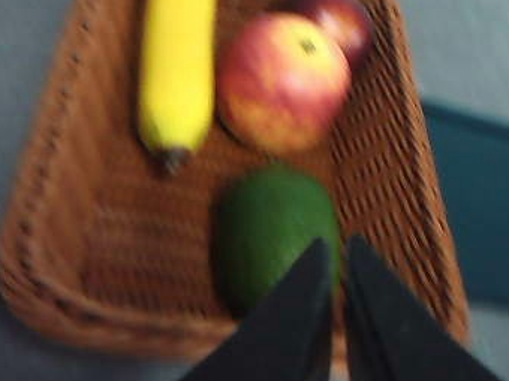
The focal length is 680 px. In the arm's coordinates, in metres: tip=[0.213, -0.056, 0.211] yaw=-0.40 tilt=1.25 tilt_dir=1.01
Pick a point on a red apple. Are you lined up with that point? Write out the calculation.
Red apple: at (285, 82)
Where the gripper would land, going straight down: below the picture
Error right in the picture: about 0.027 m
Error up in the picture: about 0.191 m
Picture right, in the arm's axes = (cos(yaw), sin(yaw)) = (cos(-0.40), sin(-0.40)) = (0.921, -0.389)
Picture up, in the arm's axes = (-sin(yaw), cos(yaw)) = (0.389, 0.921)
Move = error right * picture right + error up * picture up = 0.027 * (0.921, -0.389) + 0.191 * (0.389, 0.921) = (0.099, 0.165) m
Goal = tip + move = (0.213, -0.056) + (0.099, 0.165) = (0.312, 0.109) m
Distance to move = sqrt(0.099^2 + 0.165^2) = 0.192 m
Lined up (within 0.02 m)? 0.192 >= 0.02, so no
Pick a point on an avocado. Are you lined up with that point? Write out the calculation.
Avocado: at (271, 232)
Where the gripper would land, going straight down: below the picture
Error right in the picture: about 0.032 m
Error up in the picture: about 0.109 m
Picture right, in the arm's axes = (cos(yaw), sin(yaw)) = (cos(-0.40), sin(-0.40)) = (0.921, -0.389)
Picture up, in the arm's axes = (-sin(yaw), cos(yaw)) = (0.389, 0.921)
Move = error right * picture right + error up * picture up = 0.032 * (0.921, -0.389) + 0.109 * (0.389, 0.921) = (0.072, 0.088) m
Goal = tip + move = (0.213, -0.056) + (0.072, 0.088) = (0.285, 0.032) m
Distance to move = sqrt(0.072^2 + 0.088^2) = 0.114 m
Lined up (within 0.02 m)? 0.114 >= 0.02, so no
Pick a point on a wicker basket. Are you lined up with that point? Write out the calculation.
Wicker basket: at (75, 229)
Where the gripper would land, going straight down: below the picture
Error right in the picture: about -0.045 m
Error up in the picture: about 0.107 m
Picture right, in the arm's axes = (cos(yaw), sin(yaw)) = (cos(-0.40), sin(-0.40)) = (0.921, -0.389)
Picture up, in the arm's axes = (-sin(yaw), cos(yaw)) = (0.389, 0.921)
Move = error right * picture right + error up * picture up = -0.045 * (0.921, -0.389) + 0.107 * (0.389, 0.921) = (0.000, 0.116) m
Goal = tip + move = (0.213, -0.056) + (0.000, 0.116) = (0.213, 0.060) m
Distance to move = sqrt(0.000^2 + 0.116^2) = 0.116 m
Lined up (within 0.02 m)? 0.116 >= 0.02, so no
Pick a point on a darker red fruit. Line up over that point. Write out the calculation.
Darker red fruit: at (336, 17)
Where the gripper would land, going straight down: below the picture
Error right in the picture: about 0.052 m
Error up in the picture: about 0.257 m
Picture right, in the arm's axes = (cos(yaw), sin(yaw)) = (cos(-0.40), sin(-0.40)) = (0.921, -0.389)
Picture up, in the arm's axes = (-sin(yaw), cos(yaw)) = (0.389, 0.921)
Move = error right * picture right + error up * picture up = 0.052 * (0.921, -0.389) + 0.257 * (0.389, 0.921) = (0.148, 0.216) m
Goal = tip + move = (0.213, -0.056) + (0.148, 0.216) = (0.361, 0.160) m
Distance to move = sqrt(0.148^2 + 0.216^2) = 0.262 m
Lined up to begin with (within 0.02 m)? 0.262 >= 0.02, so no
